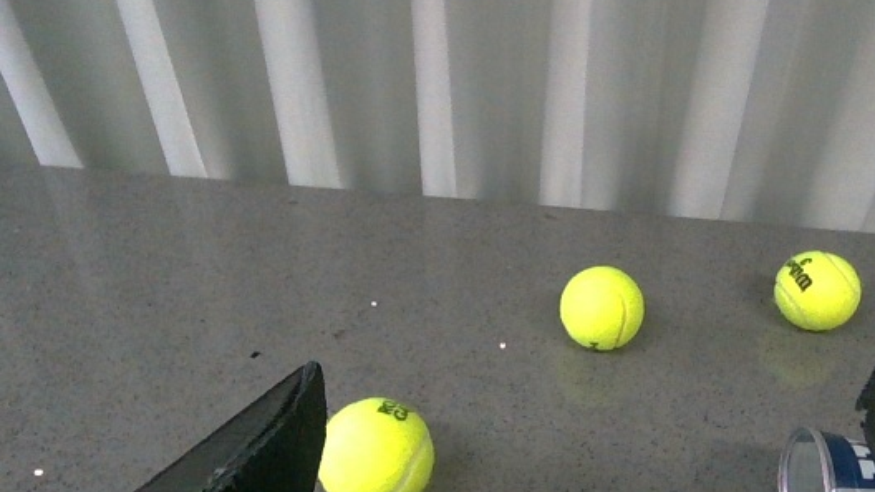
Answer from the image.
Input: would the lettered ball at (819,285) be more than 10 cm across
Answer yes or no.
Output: No.
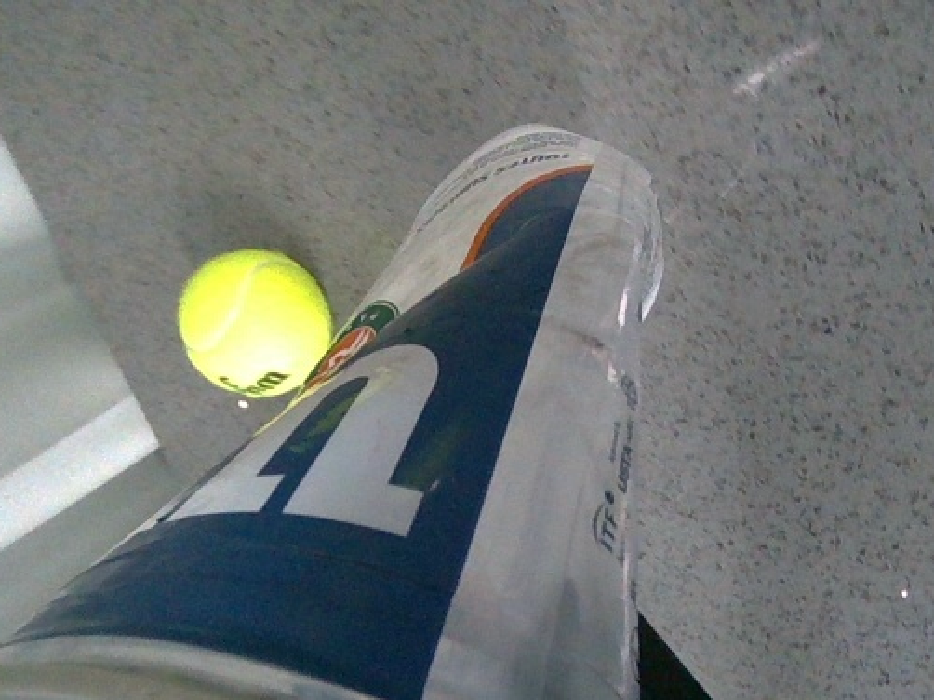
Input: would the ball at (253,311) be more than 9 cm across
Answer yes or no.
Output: No.
